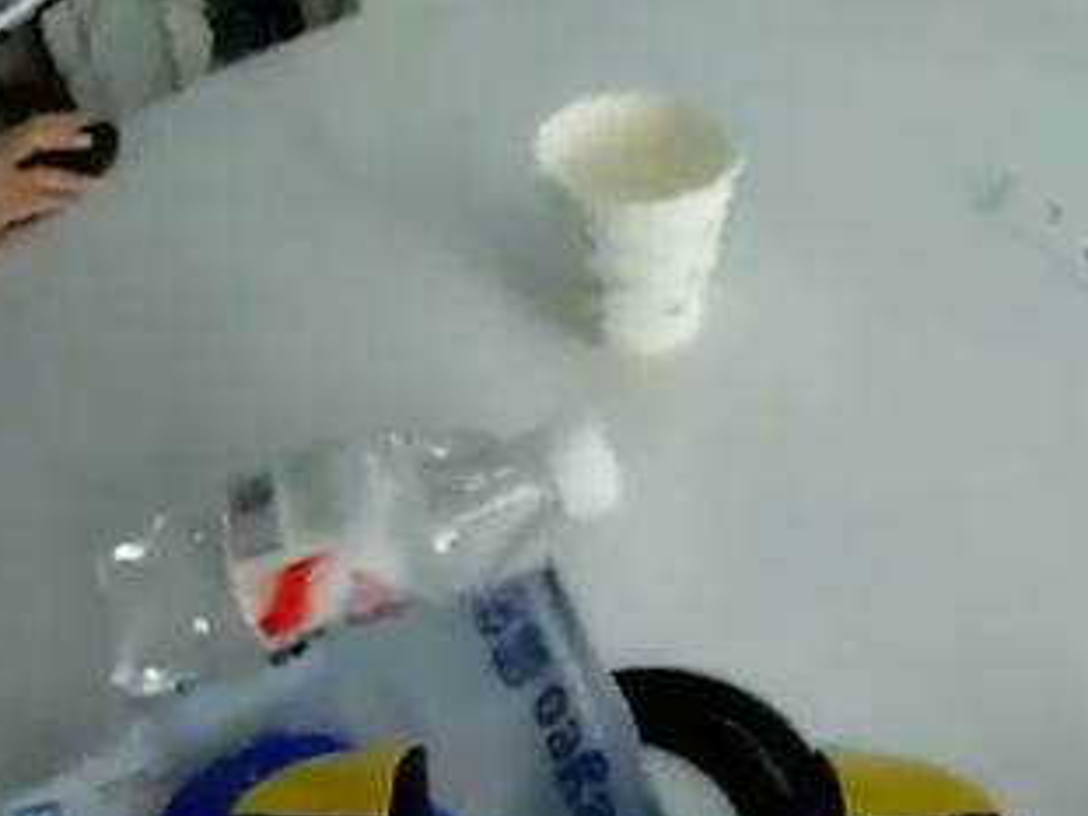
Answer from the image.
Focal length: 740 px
(1) If a horizontal line sweeps up the photo from its bottom edge, which would it touch first, the bottle at <351, 544> or the mouse?
Solution: the bottle
(2) Which half of a non-mirrored copy of this photo contains the mouse, left or right?
Solution: left
(3) Which way would a fan aimed from the cup at the mouse push the air, left or right as seen by the camera?
Solution: left
(4) Which way would a fan aimed from the cup at the bottle at <351, 544> push the air, left or right as seen by the camera?
Solution: left
(5) If the bottle at <351, 544> were shoved to the right across the picture, would it head toward the edge or the middle?
Solution: the middle
(6) If y counts upward from the bottom of the image, does max(y of the cup, y of the bottle at <351, 544>) equal the y of the cup?
Solution: yes
